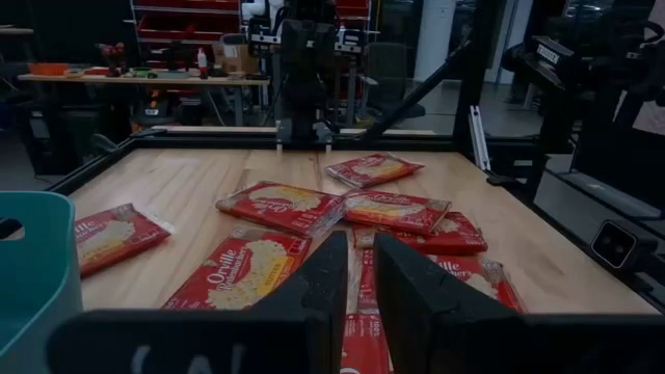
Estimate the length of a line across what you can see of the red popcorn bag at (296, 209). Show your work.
Physical span ≈ 16.5 cm
Edges: (232, 195), (338, 219)
Span in pixels = sqrt((338 - 232)^2 + (219 - 195)^2) = 109 px
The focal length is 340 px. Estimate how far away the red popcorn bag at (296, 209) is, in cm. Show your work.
Distance from the camera = focal length * physical span / span in pixels = 340 * 16.5 / 109 = 51.5 cm
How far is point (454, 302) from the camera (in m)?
0.06
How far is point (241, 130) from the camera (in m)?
0.86
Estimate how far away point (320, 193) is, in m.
0.52
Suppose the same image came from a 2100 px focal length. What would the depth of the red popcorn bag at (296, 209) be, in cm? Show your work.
Distance from the camera = focal length * physical span / span in pixels = 2100 * 16.5 / 109 = 317.9 cm
